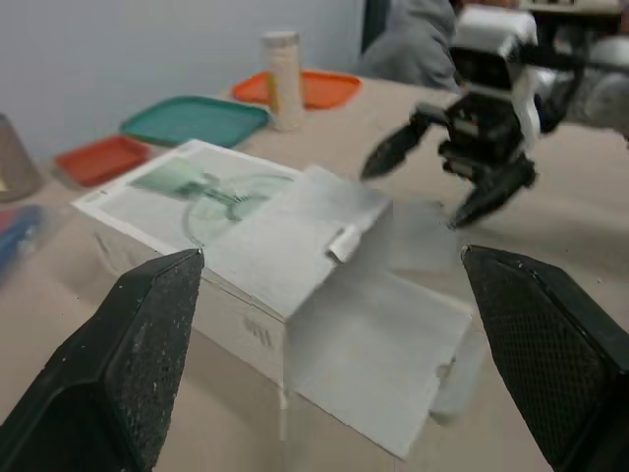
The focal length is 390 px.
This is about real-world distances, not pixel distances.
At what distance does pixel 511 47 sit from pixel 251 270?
213 millimetres

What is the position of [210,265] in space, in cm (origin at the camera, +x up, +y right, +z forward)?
(-2.0, -6.9, 25.6)

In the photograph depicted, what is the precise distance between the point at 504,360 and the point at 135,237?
0.283m

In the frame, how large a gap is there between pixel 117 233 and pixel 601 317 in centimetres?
32.4

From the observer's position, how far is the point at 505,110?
272mm

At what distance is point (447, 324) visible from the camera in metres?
0.324

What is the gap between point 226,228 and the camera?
12.01 inches

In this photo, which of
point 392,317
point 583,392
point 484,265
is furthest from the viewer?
point 392,317

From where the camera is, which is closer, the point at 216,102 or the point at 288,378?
the point at 288,378

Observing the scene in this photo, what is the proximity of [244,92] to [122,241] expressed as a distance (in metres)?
0.523

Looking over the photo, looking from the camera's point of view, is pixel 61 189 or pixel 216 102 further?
pixel 216 102

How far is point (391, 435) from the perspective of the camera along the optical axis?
25.3 cm

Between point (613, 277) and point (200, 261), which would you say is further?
point (613, 277)

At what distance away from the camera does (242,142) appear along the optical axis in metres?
0.616

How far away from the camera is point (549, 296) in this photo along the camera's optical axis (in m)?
0.069

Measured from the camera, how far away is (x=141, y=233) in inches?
11.94

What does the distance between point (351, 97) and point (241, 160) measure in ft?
1.421

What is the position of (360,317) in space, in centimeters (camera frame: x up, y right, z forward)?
(-7.0, 3.9, 33.5)

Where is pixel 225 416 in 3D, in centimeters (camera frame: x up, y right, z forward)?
(-12.4, -6.2, 26.5)

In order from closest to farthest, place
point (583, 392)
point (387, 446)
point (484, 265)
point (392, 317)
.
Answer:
1. point (583, 392)
2. point (484, 265)
3. point (387, 446)
4. point (392, 317)

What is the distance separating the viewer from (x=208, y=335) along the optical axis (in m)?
0.318

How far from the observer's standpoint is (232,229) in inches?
11.29

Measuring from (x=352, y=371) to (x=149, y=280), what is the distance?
0.811ft
